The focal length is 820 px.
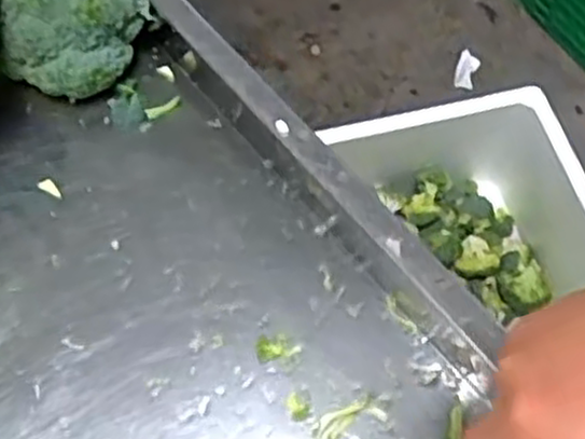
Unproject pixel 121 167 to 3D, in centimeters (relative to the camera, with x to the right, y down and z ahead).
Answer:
(-11.1, -3.4, 52.3)

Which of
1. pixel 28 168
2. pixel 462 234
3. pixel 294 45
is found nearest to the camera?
pixel 28 168

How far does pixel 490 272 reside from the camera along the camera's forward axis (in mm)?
1226

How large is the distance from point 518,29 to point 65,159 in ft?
4.043

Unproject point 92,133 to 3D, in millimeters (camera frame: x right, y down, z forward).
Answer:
(-134, -58, 539)

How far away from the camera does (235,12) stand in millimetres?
1561

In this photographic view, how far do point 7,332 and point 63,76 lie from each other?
0.536 ft

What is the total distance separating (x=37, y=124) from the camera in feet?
1.779

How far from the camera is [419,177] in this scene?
1264mm

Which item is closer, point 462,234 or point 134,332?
point 134,332

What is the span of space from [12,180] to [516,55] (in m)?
1.196

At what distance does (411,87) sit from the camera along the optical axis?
1.520 meters

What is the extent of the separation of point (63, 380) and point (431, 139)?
0.820 meters

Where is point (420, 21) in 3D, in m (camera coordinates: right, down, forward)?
(0.245, -0.379, 1.559)

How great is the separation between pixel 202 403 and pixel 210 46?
0.741ft

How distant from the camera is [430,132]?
116.9 centimetres

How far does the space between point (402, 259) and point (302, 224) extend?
0.075 m

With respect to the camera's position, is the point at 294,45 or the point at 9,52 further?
the point at 294,45

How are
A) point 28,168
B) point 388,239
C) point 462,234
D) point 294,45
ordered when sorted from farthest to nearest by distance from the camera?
point 294,45 > point 462,234 > point 28,168 > point 388,239

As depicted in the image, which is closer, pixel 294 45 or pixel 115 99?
pixel 115 99

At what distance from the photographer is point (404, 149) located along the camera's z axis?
119.0 cm

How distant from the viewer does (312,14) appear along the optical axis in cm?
154.9

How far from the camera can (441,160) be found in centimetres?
122.7
